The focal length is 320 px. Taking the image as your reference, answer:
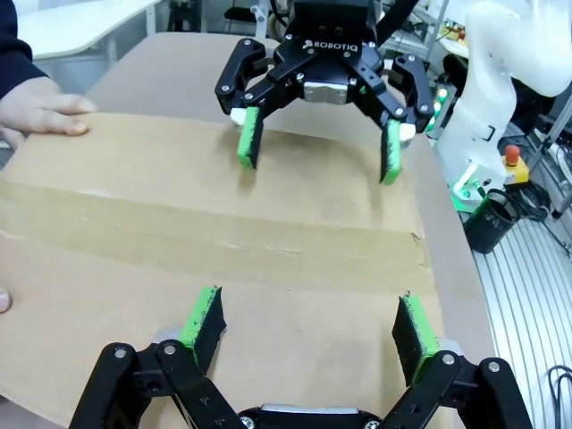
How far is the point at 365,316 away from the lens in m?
0.170

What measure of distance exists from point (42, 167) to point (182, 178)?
0.127m

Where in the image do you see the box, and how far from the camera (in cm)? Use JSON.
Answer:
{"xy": [215, 242], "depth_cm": 19.0}

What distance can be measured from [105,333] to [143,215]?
0.081 m

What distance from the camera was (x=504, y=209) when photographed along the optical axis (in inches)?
19.67

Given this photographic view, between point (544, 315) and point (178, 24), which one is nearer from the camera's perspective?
point (544, 315)

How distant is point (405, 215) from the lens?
223 mm

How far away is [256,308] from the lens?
167mm

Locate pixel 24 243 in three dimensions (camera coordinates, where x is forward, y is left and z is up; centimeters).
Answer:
(16.6, 17.5, -1.6)

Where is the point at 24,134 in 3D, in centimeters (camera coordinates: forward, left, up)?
(23.3, 25.3, 8.2)

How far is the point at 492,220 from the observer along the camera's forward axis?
49.0cm

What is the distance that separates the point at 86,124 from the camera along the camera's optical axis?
0.805ft

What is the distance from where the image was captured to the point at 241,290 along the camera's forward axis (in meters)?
0.173

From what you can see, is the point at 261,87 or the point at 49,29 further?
the point at 49,29

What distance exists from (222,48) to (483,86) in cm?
52.9

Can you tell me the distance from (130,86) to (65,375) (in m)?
0.509

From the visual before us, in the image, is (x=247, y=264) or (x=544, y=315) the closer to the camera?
(x=247, y=264)

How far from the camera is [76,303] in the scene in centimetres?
15.0
